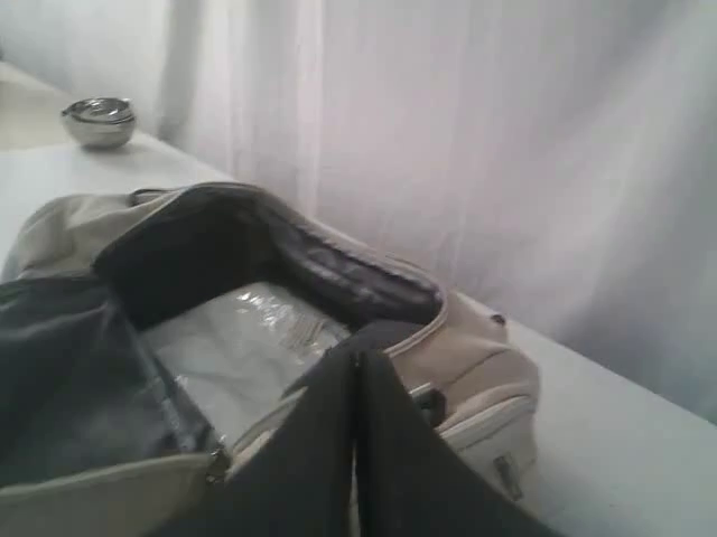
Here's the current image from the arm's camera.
the surface at column 385, row 161 distance from viewpoint = 95.0 cm
the surface at column 683, row 502 camera depth = 52.7 cm
the surface at column 501, row 402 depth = 34.7 cm
depth at the surface at column 259, row 370 = 49.9 cm
